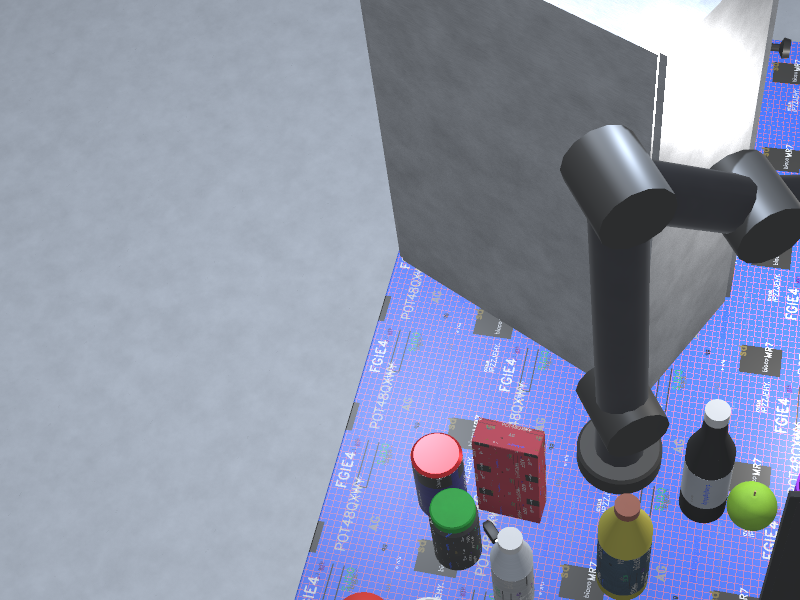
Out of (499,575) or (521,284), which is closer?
(499,575)

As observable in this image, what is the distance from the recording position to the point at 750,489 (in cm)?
172.9

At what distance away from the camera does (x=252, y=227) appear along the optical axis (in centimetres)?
310.6

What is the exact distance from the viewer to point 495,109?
1.623 meters

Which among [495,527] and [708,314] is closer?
[495,527]

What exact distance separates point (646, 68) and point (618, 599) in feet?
2.277

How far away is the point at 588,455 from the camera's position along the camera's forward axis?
180.5cm

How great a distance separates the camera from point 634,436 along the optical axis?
1701 mm

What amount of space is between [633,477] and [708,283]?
29.0 centimetres

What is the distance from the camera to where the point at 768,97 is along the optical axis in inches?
86.34

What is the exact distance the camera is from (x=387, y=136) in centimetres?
184.3

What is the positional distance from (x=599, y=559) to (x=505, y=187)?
18.70 inches

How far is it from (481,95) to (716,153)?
28.6 cm

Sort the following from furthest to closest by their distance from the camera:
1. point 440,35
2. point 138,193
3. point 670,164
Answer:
point 138,193 > point 440,35 > point 670,164

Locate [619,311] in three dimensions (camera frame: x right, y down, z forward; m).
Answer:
(0.240, 0.013, 1.501)

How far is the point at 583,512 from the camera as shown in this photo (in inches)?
70.68

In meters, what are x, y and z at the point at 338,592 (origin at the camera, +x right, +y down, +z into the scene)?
(-0.079, 0.376, 1.762)
